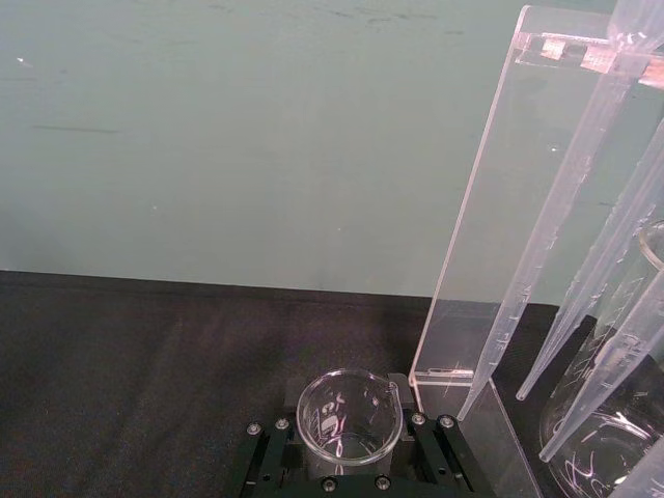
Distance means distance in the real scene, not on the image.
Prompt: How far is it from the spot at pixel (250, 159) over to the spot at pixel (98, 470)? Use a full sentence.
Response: The distance separating the spot at pixel (250, 159) and the spot at pixel (98, 470) is roughly 494 mm.

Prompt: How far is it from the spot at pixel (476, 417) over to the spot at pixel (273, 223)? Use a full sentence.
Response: The distance separating the spot at pixel (476, 417) and the spot at pixel (273, 223) is roughly 517 mm.

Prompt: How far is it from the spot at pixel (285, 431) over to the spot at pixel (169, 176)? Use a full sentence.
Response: The distance separating the spot at pixel (285, 431) and the spot at pixel (169, 176) is roughly 575 mm.

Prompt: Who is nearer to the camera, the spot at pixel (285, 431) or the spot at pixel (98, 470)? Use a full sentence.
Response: Comparing how far the spot at pixel (285, 431) and the spot at pixel (98, 470) are from the camera, the nearer is the spot at pixel (285, 431).

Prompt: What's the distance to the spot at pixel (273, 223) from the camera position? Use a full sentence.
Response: The distance from the camera to the spot at pixel (273, 223) is 685 mm.

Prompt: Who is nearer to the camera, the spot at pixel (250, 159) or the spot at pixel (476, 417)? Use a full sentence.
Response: Of the spot at pixel (250, 159) and the spot at pixel (476, 417), nearest the camera position is the spot at pixel (476, 417).

